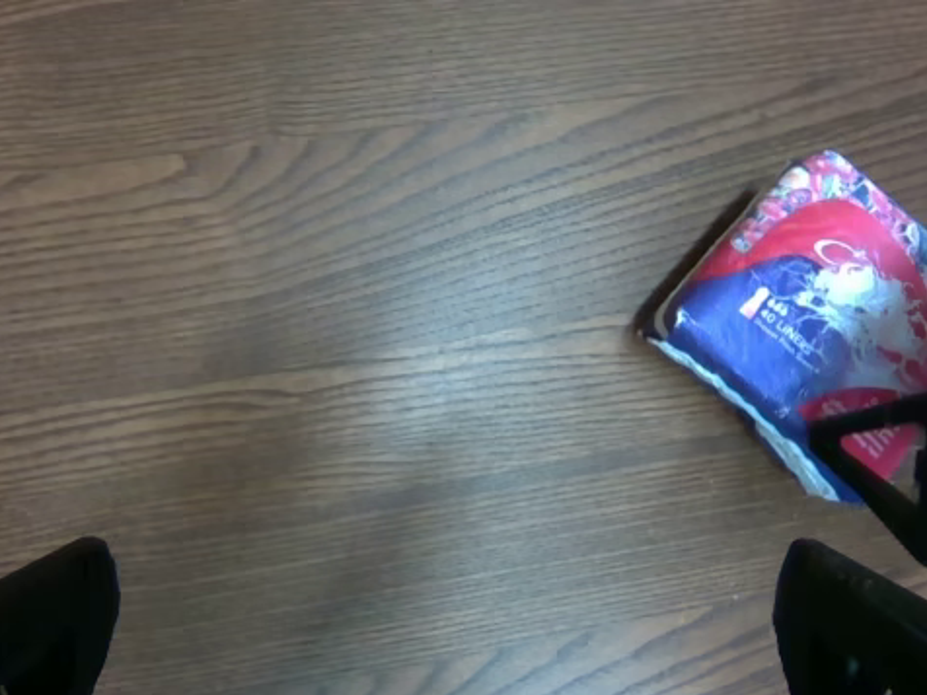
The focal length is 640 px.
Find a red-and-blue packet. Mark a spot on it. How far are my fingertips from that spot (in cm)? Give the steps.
Where the fingertips would meet: pixel (431, 576), depth ≈ 9.5 cm
Red-and-blue packet: pixel (828, 318), depth ≈ 29.9 cm
Forward = object depth - fingertip depth = 29.9 - 9.5 = 20.4 cm
Right of the fingertips ≈ 18.7 cm
Down from the fingertips ≈ -5.0 cm
Total distance = √(forward² + right² + down²) = √(20.4² + 18.7² + (-5.0)²) = 28.1 cm
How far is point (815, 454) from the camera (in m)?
0.296
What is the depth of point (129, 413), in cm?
32.5
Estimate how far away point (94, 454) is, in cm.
32.2
